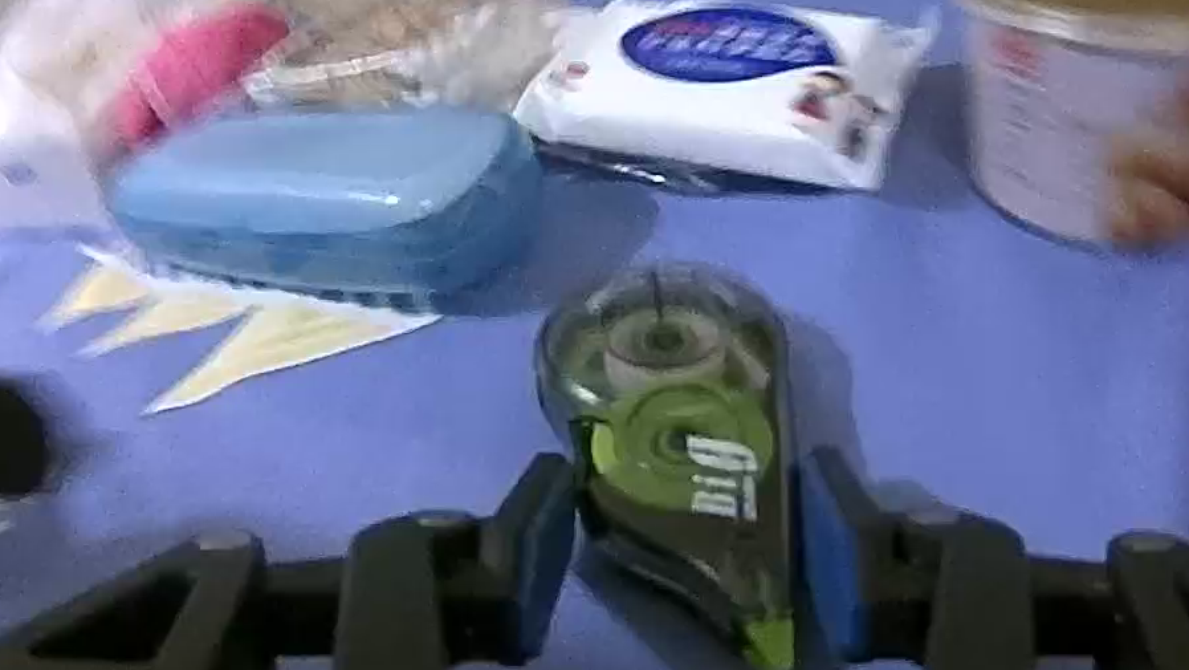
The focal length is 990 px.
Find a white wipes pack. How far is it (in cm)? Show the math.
Location: (728, 89)
Edge pixels: (532, 78), (903, 110)
Size in pixels = sqrt((903 - 532)^2 + (110 - 78)^2) = 372 px
Actual size: about 9.9 cm
Distance from the camera = focal length * actual size / size in pixels = 990 * 9.9 / 372 = 26.3 cm
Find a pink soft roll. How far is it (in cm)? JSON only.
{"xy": [187, 63], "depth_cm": 29.3}
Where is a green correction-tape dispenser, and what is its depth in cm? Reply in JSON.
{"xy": [678, 421], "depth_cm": 14.6}
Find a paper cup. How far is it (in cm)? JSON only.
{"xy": [1112, 82], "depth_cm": 18.9}
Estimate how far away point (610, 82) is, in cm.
25.8
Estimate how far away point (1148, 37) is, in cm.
18.1
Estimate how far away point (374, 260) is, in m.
0.229
